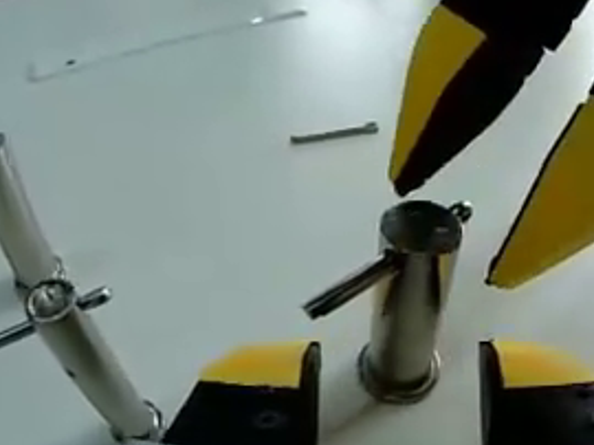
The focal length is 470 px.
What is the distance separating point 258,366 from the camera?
0.096 metres

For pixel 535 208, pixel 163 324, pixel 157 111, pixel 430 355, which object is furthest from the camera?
pixel 157 111

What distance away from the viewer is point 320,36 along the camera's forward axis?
16.13 inches

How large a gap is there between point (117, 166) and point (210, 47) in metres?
0.190

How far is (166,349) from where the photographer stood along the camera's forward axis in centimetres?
15.9

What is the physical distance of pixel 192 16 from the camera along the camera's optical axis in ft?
1.551

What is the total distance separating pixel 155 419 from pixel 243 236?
93 mm

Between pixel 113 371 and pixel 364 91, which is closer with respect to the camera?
pixel 113 371

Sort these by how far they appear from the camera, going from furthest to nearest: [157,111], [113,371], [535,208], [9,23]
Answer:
[9,23], [157,111], [113,371], [535,208]

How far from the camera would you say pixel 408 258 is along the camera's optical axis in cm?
10.1

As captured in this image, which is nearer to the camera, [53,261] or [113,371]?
[113,371]

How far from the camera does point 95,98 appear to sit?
0.317m

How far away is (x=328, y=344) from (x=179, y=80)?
0.251 metres

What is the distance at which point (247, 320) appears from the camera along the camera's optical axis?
0.554 feet

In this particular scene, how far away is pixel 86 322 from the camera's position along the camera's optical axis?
97 mm

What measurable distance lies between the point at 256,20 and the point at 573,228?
17.10 inches

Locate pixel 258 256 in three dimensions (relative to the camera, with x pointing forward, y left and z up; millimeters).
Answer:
(194, 16, -14)

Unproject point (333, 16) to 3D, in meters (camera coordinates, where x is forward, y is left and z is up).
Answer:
(0.461, -0.034, 0.218)

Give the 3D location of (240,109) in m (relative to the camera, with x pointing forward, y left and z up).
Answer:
(0.297, 0.038, 0.072)

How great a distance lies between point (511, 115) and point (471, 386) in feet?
0.688

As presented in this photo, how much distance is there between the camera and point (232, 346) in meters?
0.160

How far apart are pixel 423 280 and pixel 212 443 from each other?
0.060 meters

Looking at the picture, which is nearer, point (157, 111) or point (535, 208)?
point (535, 208)
